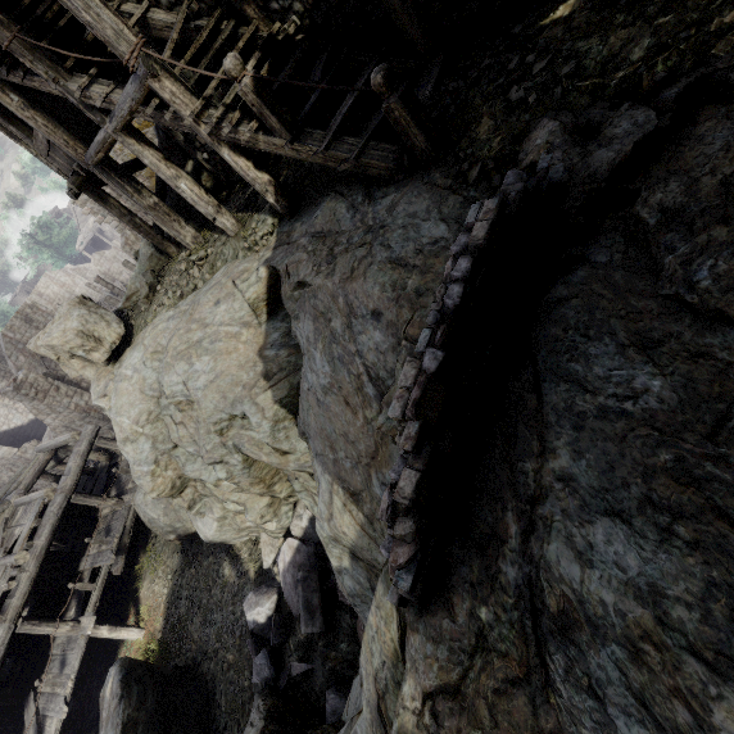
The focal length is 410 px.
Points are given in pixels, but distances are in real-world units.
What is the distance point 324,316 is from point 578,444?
12.9 ft

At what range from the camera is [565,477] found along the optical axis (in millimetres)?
2617

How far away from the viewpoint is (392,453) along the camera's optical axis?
14.8ft

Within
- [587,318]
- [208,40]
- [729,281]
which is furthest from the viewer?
[208,40]

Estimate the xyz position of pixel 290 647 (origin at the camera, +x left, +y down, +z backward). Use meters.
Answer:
(1.65, 5.99, -8.81)

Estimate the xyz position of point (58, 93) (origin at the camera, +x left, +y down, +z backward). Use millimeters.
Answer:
(5716, -5066, -7320)

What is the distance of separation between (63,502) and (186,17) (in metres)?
15.9

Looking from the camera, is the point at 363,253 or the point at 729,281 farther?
the point at 363,253

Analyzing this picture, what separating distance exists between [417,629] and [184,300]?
32.0ft

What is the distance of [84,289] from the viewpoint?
52935 mm

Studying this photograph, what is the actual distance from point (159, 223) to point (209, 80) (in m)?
3.74

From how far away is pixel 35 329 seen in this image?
29.7m

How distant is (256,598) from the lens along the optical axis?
986 cm

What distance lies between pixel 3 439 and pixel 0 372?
6029 millimetres

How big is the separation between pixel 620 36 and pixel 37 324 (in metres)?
37.6

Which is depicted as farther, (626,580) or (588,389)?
(588,389)

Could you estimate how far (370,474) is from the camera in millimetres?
4865

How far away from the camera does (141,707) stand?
9.81m

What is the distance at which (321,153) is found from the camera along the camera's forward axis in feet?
19.1

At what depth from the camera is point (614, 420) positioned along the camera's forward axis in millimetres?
2581

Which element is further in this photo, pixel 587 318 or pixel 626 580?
pixel 587 318

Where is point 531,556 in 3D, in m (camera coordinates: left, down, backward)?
(-0.99, 1.14, -2.53)

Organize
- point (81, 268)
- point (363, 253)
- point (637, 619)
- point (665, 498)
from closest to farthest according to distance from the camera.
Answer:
point (637, 619), point (665, 498), point (363, 253), point (81, 268)
